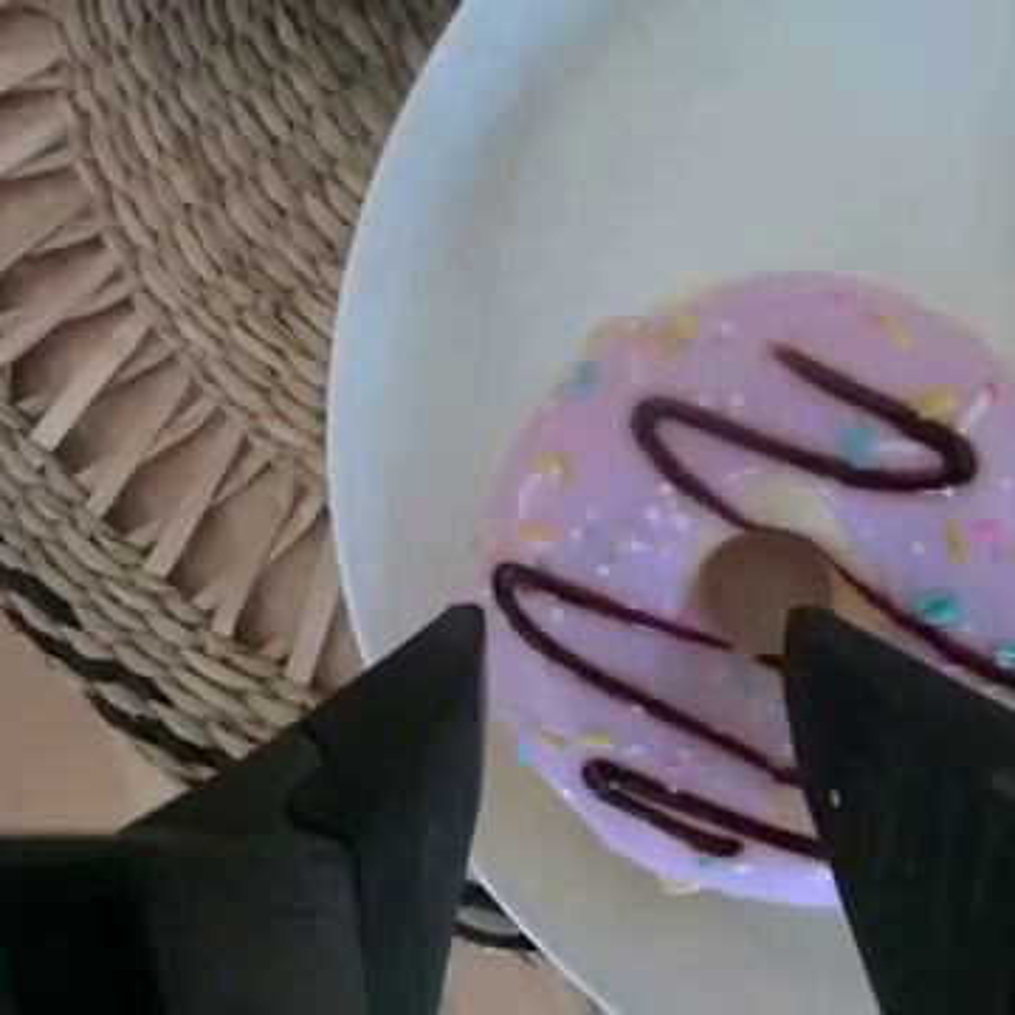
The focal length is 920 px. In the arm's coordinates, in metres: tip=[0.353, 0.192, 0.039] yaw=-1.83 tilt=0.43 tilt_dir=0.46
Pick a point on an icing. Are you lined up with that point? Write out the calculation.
Icing: pixel (618, 635)
Spot straight below the gripper: (661, 647)
Gap right in the picture ≈ -0.005 m
Gap up in the picture ≈ 0.001 m
Picture right, in the arm's axes = (cos(yaw), sin(yaw)) = (cos(-1.83), sin(-1.83)) = (-0.256, -0.967)
Picture up, in the arm's axes = (-sin(yaw), cos(yaw)) = (0.967, -0.256)
Move = gap right * picture right + gap up * picture up = -0.005 * (-0.256, -0.967) + 0.001 * (0.967, -0.256) = (0.002, 0.005) m
New position = tip + move = (0.353, 0.192) + (0.002, 0.005) = (0.355, 0.197) m
Distance to move = sqrt(0.002^2 + 0.005^2) = 0.005 m
Lined up (within 0.02 m)? 0.005 < 0.02, so yes
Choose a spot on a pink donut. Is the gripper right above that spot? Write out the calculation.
Pink donut: pixel (804, 565)
Spot straight below the gripper: (661, 647)
Gap right in the picture ≈ 0.017 m
Gap up in the picture ≈ 0.011 m
Picture right, in the arm's axes = (cos(yaw), sin(yaw)) = (cos(-1.83), sin(-1.83)) = (-0.256, -0.967)
Picture up, in the arm's axes = (-sin(yaw), cos(yaw)) = (0.967, -0.256)
Move = gap right * picture right + gap up * picture up = 0.017 * (-0.256, -0.967) + 0.011 * (0.967, -0.256) = (0.006, -0.019) m
New position = tip + move = (0.353, 0.192) + (0.006, -0.019) = (0.359, 0.173) m
Distance to move = sqrt(0.006^2 + (-0.019)^2) = 0.01992 m
Lined up (within 0.02 m)? 0.01992 < 0.02, so yes
